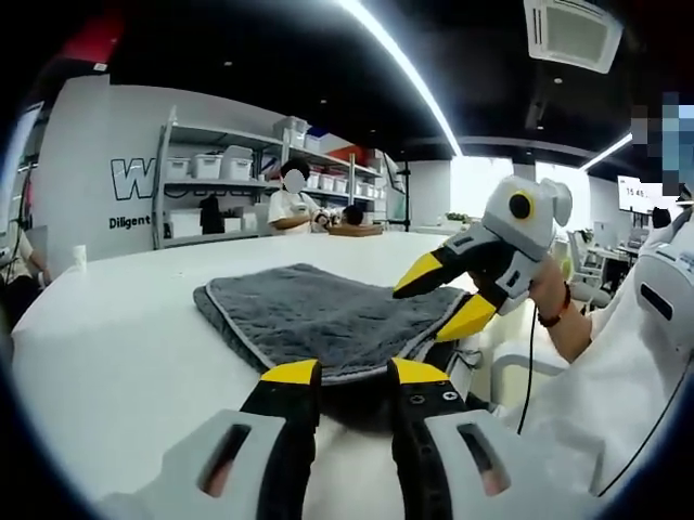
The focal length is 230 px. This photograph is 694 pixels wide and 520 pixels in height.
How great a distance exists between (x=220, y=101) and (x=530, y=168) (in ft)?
21.45

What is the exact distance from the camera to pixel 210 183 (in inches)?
72.21

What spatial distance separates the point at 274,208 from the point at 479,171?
5147 millimetres

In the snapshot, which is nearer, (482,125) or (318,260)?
(318,260)

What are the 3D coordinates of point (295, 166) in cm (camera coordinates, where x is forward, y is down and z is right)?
(173.9, -75.9, -45.4)

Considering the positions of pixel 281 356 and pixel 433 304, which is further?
pixel 433 304

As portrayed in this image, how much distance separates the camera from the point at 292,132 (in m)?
2.62

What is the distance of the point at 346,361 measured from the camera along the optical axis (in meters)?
0.16

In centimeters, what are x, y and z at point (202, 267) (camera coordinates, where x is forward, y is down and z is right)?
(52.3, 2.2, -39.8)

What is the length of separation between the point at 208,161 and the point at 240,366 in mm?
2267

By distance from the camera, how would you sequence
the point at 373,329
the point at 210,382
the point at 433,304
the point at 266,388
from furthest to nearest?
the point at 433,304, the point at 373,329, the point at 210,382, the point at 266,388

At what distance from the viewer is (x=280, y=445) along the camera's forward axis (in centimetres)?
4.6

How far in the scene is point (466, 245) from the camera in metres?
0.20

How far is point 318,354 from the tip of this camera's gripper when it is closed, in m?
0.06

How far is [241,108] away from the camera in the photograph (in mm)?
2436

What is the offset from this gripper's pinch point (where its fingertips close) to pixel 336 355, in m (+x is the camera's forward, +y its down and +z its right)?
(0.046, 0.027, -0.009)

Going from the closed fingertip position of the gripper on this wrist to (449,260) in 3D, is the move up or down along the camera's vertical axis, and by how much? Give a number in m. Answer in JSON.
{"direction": "up", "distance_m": 0.049}

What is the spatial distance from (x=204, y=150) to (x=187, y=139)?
0.34 metres

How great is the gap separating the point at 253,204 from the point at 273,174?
499mm

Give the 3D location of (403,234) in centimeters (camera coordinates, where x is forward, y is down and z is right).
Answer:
(169.4, -18.3, 39.9)

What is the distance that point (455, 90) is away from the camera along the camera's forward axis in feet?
8.08

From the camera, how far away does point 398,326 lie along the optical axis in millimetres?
193

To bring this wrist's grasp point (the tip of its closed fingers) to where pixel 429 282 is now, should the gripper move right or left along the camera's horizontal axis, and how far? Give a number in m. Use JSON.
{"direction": "right", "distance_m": 0.067}

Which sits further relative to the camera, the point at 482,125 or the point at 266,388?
the point at 482,125

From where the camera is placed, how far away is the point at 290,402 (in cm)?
6.8

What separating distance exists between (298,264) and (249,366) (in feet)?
0.94

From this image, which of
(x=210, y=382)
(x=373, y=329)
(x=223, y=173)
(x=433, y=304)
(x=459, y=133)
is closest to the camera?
(x=210, y=382)
